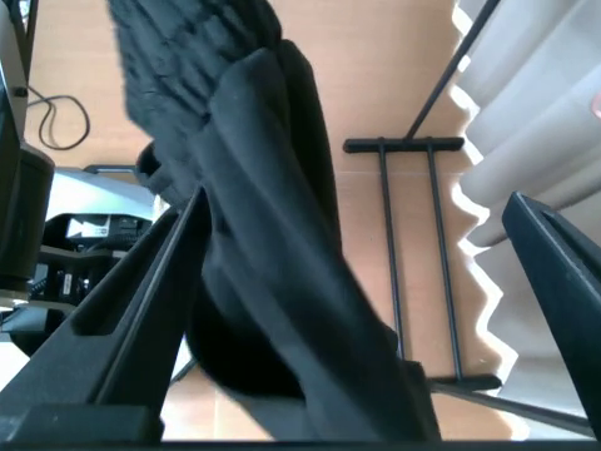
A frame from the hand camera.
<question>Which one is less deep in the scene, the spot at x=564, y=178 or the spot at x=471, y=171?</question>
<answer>The spot at x=564, y=178</answer>
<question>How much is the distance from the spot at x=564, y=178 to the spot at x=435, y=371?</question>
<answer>63.4 cm</answer>
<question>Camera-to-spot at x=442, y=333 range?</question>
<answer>117.1 cm</answer>
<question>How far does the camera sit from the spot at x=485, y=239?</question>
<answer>113.8 cm</answer>
